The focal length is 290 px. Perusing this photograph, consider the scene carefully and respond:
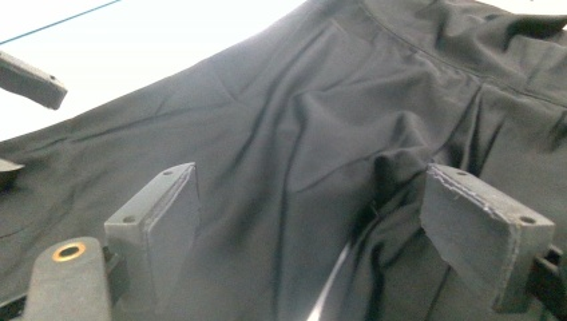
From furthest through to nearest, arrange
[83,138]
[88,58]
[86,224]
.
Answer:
[88,58]
[83,138]
[86,224]

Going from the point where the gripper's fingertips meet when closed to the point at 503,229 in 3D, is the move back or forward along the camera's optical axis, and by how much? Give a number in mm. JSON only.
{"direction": "back", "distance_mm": 49}

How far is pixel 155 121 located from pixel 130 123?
0.016 meters

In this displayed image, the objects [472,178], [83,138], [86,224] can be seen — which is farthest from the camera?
[83,138]

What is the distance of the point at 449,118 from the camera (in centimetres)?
18.9

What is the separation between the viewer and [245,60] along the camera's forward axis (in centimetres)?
22.9

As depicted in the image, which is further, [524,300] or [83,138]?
[83,138]

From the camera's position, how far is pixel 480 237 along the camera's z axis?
7.1 centimetres

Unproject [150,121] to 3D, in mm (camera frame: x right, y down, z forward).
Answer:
(-88, -26, 192)

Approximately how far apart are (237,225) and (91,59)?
0.196 m

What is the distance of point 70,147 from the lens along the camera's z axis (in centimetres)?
17.9

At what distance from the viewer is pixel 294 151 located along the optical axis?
174 mm

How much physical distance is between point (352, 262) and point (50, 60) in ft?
0.898

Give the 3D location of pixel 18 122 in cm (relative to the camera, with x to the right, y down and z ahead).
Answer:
(-17.7, -2.5, 19.2)

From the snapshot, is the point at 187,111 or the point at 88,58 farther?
the point at 88,58

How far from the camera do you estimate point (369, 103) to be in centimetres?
19.8

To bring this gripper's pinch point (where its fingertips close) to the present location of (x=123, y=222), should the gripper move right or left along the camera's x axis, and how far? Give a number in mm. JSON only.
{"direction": "left", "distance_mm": 44}

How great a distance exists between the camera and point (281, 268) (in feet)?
0.437

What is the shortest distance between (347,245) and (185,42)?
212 millimetres

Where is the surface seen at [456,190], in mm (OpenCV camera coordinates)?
(48, 8, 79)

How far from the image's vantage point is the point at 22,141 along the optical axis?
18.2 cm

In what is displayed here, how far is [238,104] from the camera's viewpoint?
7.85 inches

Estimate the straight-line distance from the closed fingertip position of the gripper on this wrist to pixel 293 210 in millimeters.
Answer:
43

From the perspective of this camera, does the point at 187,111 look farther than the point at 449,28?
No

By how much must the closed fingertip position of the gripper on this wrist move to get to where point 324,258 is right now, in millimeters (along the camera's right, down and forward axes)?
(10, 40, 23)

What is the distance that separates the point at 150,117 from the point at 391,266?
170 mm

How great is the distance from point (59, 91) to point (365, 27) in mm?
240
